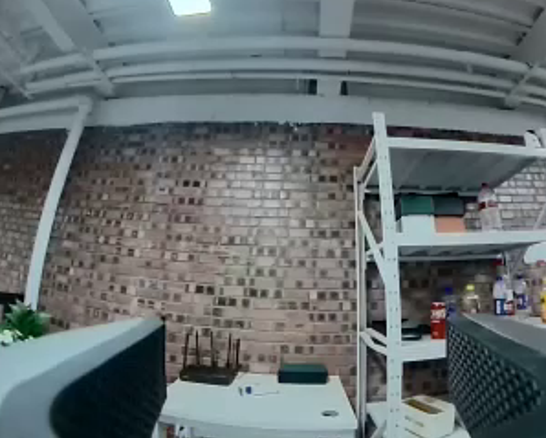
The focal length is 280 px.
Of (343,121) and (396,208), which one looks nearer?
(396,208)

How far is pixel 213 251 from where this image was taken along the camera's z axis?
1661 mm

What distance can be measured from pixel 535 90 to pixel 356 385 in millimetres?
2289

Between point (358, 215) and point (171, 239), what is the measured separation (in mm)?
1142

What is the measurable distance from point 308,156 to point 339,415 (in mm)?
1418

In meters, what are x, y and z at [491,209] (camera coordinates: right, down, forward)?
(1.095, -0.022, 1.139)

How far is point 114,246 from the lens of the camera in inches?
68.59

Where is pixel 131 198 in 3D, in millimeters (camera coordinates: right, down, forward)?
(-970, -122, 1821)

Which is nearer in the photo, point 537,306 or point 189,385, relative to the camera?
point 189,385

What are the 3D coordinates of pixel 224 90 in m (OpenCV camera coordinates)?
(-0.401, -0.997, 2.036)

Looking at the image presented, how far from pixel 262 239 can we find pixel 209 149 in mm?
726

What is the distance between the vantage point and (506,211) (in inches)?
57.99

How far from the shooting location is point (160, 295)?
162.7cm

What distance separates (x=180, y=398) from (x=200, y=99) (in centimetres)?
187.1

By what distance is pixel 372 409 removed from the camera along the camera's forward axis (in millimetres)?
1226

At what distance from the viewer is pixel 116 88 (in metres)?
2.120

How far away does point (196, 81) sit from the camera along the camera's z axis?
6.836 ft

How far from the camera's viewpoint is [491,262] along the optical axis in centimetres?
142.2

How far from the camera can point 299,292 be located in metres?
1.542

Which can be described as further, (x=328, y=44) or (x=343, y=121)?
(x=343, y=121)

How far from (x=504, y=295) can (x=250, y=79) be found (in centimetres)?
217.9
